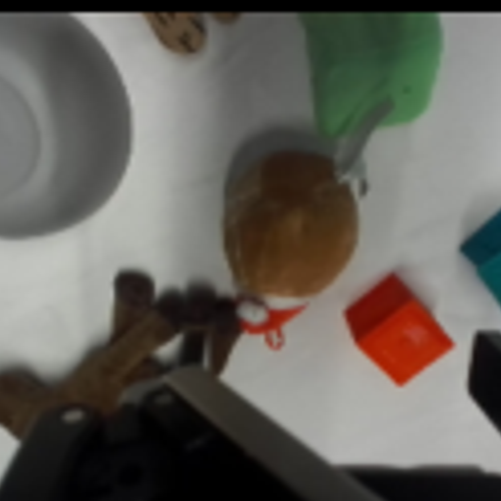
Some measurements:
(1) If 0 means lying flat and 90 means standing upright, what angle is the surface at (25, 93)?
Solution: approximately 28 deg
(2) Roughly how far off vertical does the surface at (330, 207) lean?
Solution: approximately 52 deg
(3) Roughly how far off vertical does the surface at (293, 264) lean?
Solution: approximately 73 deg
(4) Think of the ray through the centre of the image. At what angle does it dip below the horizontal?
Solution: approximately 71 deg
